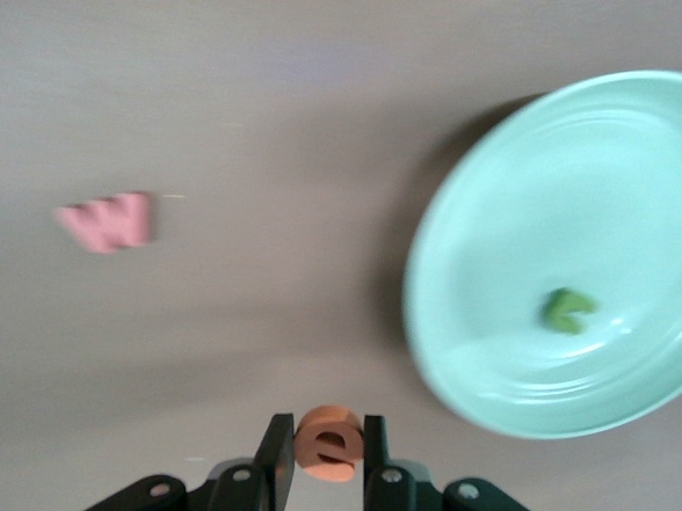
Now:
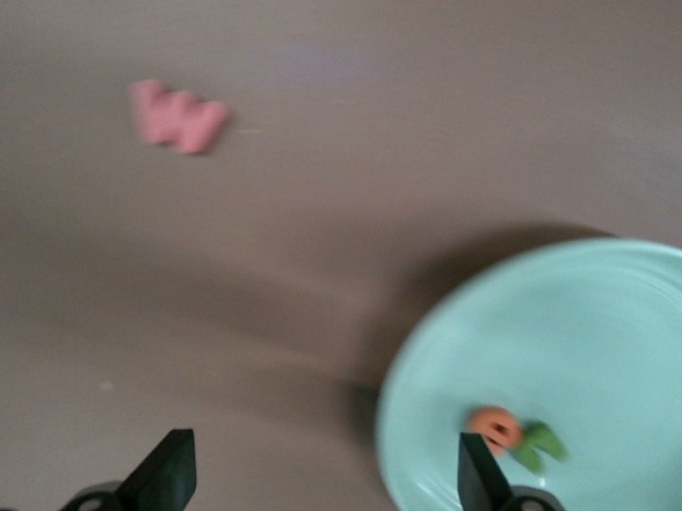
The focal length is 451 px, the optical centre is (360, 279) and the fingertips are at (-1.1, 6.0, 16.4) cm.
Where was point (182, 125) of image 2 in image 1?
[117, 228]
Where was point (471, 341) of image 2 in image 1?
[467, 242]
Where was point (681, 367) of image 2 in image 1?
[662, 173]
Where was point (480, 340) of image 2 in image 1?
[475, 237]
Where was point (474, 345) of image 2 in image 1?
[472, 245]
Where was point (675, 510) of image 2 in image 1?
out of view
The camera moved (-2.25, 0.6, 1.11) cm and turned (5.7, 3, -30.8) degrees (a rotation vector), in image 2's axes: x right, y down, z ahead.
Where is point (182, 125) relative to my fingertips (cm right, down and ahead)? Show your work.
Match in image 1: (117, 228)
Lens distortion: small
With the camera's turn undone = (117, 228) rotated by (-5.7, -3, 30.8) degrees = (142, 146)
Shift in x = 142 - 182 = -40 px
Pixels from centre = 142 - 360 = -218 px
Depth = (focal length · move right - pixels from centre · move ahead) / shift = (451 · (-2.25) - (-218) · 1.11) / (-40) = (-1014.75 - (-241.98)) / (-40) = -772.77 / (-40) = 19.3 cm
Right of the camera = (x - centre x) · depth / focal length = (182 - 360) · 19.3 / 451 = -7.6 cm
Down from the camera = (y - centre y) · depth / focal length = (125 - 279) · 19.3 / 451 = -6.6 cm
From the fingertips = (right, down, depth) - fingertips = (-7.6, -6.6, 19.3) - (-1.1, 6.0, 16.4) = (-6.5, -12.6, 2.9) cm
Would closing now pinch that exact spot? no
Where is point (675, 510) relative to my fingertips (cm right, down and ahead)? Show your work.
Match in image 1: out of view, so can't triangulate
Depth ≈ 24.6 cm
Right of the camera ≈ 17.4 cm
Down from the camera ≈ 12.8 cm
From the fingertips = (right, down, depth) - fingertips = (17.4, 12.8, 24.6) - (-1.1, 6.0, 16.4) = (18.5, 6.8, 8.2) cm
Would closing now pinch that exact spot? no
